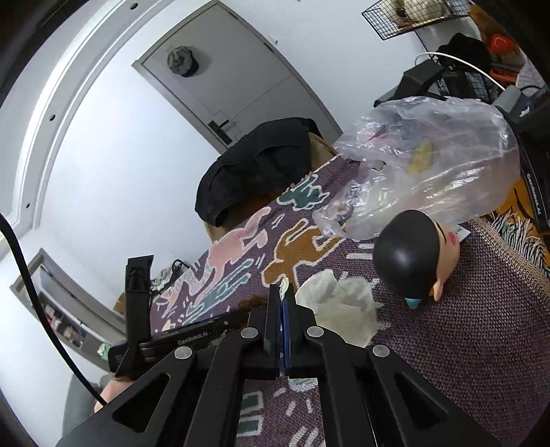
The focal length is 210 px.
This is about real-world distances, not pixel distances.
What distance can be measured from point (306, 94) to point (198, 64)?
0.887 metres

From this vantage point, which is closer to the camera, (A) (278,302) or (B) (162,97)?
(A) (278,302)

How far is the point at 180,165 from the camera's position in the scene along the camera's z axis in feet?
5.028

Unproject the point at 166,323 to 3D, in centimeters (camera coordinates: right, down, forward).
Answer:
(-30.9, 23.9, 49.3)

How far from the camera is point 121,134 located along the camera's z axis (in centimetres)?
127.2

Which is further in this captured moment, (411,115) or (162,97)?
(162,97)

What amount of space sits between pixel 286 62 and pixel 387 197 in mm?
1654

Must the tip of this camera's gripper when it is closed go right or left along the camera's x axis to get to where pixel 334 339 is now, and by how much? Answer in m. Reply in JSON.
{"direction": "right", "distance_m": 0.021}

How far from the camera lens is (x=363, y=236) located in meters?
0.203

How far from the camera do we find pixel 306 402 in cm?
15.6

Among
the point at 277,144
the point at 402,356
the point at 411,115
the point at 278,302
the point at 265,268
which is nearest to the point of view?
the point at 278,302

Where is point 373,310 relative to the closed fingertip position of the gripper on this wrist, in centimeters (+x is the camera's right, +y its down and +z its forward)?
(9.2, 3.6, 5.4)

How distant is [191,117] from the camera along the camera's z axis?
1.340 metres

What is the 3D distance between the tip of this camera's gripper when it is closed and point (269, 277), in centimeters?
20.9

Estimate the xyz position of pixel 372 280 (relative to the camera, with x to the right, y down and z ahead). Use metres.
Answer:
(0.101, 0.046, 0.208)

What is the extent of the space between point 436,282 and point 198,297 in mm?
468

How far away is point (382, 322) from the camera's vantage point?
0.169m

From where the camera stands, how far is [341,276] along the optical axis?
24.1cm

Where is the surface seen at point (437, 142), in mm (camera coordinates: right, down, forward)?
(161, -95, 153)

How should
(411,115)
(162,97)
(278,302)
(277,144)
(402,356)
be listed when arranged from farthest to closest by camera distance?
(162,97) > (277,144) > (411,115) > (402,356) > (278,302)

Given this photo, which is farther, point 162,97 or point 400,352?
point 162,97

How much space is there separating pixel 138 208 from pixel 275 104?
149.4 centimetres

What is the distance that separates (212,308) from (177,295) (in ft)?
0.782

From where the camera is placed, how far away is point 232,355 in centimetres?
6.6

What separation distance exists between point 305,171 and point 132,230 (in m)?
1.890

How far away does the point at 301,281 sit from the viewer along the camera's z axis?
0.919ft

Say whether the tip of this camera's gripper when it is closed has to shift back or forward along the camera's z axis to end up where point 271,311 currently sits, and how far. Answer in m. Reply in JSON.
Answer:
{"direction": "back", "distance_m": 0.031}
